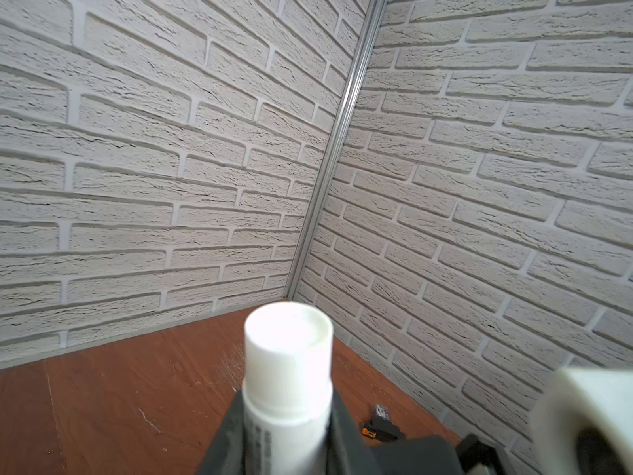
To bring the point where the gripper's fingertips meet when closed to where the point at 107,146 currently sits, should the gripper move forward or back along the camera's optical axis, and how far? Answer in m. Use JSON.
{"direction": "forward", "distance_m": 0.301}

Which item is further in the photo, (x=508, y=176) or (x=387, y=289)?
(x=387, y=289)

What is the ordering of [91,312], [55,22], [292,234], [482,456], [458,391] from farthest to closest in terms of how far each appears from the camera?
1. [292,234]
2. [458,391]
3. [91,312]
4. [55,22]
5. [482,456]

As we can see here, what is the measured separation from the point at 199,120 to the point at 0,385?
490 mm

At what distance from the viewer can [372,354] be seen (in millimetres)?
740

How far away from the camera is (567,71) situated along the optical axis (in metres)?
0.521

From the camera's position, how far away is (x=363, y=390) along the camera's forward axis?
59.5 cm

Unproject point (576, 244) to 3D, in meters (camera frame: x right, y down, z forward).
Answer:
(0.445, 0.013, 0.519)

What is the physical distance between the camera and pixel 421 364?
26.44 inches

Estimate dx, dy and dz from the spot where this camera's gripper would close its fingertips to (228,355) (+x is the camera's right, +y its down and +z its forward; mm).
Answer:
(-176, 179, 446)

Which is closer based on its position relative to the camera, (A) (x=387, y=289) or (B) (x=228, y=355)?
(B) (x=228, y=355)

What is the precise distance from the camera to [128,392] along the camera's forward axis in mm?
386

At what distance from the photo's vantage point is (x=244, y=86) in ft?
1.754

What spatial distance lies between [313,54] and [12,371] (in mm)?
790

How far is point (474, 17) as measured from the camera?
1.974 feet

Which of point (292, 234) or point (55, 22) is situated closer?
point (55, 22)

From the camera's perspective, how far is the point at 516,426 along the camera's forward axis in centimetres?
57.0

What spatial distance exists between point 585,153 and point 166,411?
0.793 meters

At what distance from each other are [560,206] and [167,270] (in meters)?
0.762

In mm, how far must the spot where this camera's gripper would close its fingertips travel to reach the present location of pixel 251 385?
33

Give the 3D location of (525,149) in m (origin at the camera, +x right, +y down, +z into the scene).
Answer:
(0.386, -0.152, 0.554)

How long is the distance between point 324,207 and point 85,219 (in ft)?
1.935

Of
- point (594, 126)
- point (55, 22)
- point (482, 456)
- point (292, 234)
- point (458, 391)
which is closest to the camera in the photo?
point (482, 456)

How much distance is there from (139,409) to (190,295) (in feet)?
0.883

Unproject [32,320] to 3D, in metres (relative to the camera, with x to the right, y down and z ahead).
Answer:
(-0.466, 0.125, 0.382)

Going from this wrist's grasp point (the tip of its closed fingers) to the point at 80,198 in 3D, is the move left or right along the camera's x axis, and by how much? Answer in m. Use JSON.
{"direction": "left", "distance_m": 0.364}

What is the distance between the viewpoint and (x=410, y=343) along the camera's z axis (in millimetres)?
685
